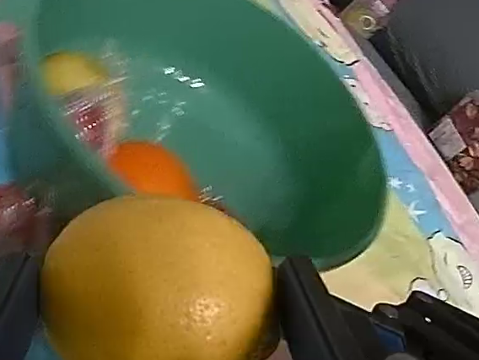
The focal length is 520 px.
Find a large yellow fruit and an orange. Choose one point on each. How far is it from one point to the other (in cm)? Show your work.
Large yellow fruit: pixel (152, 288), depth: about 10.0 cm
Orange: pixel (152, 170), depth: about 21.9 cm
Gap across the image: about 1.5 cm
Depth gap = 21.9 - 10.0 = 11.9 cm
Distance = sqrt(gap across the image^2 + depth gap^2) = sqrt(1.5^2 + 11.9^2) = 12.0 cm
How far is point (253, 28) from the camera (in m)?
0.335
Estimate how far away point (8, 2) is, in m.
0.220
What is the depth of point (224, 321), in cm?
10.0
